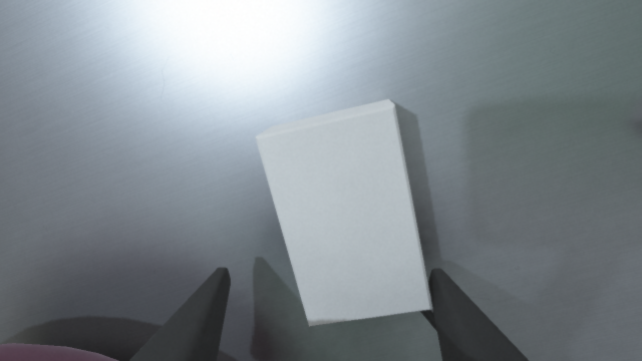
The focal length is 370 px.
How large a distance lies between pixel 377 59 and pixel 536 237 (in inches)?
3.39

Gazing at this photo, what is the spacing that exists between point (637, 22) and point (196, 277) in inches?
7.02

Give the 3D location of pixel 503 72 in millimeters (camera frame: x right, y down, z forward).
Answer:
(60, -35, 123)

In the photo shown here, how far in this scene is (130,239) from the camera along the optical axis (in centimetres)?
15.4

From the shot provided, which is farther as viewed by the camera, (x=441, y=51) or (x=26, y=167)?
(x=26, y=167)

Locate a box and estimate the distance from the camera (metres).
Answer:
[347,214], 0.116 metres

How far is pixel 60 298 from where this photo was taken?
0.545 ft

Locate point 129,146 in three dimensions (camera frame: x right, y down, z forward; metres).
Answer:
(-0.073, -0.013, 0.143)

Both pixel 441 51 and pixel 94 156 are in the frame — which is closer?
pixel 441 51

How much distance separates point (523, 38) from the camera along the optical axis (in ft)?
0.391

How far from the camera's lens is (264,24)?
126mm

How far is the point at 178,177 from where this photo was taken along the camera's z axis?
0.144m

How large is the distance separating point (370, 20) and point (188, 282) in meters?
0.124

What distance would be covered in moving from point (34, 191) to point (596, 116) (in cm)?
21.1

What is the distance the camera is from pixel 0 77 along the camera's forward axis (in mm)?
140

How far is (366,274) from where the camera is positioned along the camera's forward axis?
12.1 centimetres

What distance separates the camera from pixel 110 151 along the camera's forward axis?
0.144 metres
